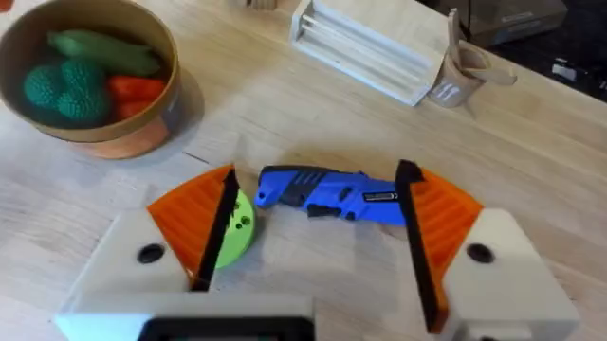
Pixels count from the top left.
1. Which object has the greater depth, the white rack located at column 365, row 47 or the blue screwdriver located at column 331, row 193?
white rack
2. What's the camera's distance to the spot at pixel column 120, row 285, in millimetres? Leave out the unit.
105
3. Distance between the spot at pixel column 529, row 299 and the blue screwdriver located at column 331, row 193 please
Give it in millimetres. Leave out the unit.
254
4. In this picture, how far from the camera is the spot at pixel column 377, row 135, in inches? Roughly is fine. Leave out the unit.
17
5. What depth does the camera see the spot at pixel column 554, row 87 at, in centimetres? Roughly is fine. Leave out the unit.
52
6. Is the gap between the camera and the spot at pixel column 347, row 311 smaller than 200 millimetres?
no
